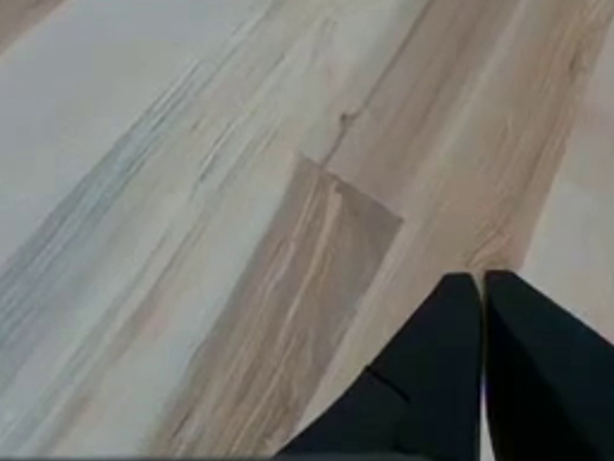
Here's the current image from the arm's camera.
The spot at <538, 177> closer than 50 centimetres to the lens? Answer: Yes
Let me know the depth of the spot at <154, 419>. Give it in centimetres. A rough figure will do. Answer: I'd estimate 21 centimetres.
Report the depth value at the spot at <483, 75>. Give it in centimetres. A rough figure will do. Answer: The depth is 30 centimetres.
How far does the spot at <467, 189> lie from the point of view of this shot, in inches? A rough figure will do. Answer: 11 inches, roughly.
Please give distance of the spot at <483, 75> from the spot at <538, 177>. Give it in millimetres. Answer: Close to 49 millimetres.
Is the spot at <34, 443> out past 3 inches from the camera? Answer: Yes
